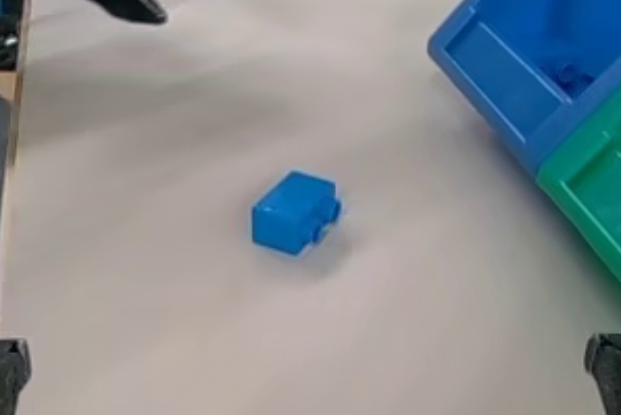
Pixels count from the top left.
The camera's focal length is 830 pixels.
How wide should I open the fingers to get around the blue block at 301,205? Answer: Approximately 3.2 cm.
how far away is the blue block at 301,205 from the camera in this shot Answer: Approximately 29.2 cm.
